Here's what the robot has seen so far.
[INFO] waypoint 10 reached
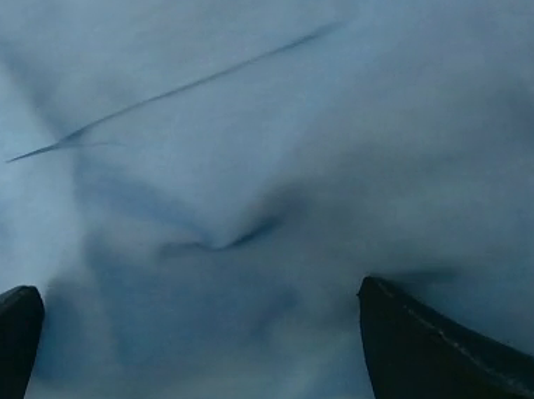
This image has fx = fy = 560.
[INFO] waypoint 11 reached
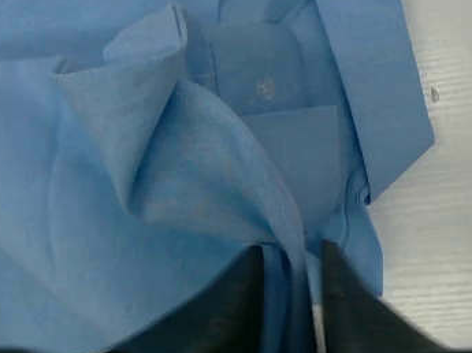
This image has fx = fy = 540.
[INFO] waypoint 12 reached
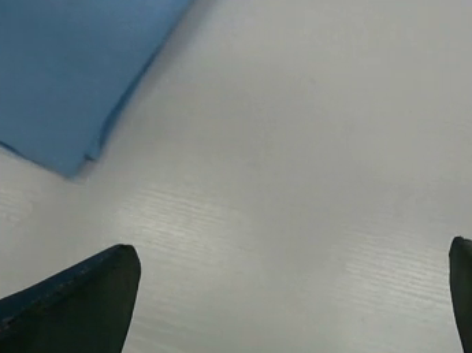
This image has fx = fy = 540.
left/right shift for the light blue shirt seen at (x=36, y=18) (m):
0.170 to the left
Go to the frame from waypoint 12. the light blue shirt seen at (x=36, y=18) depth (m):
0.345
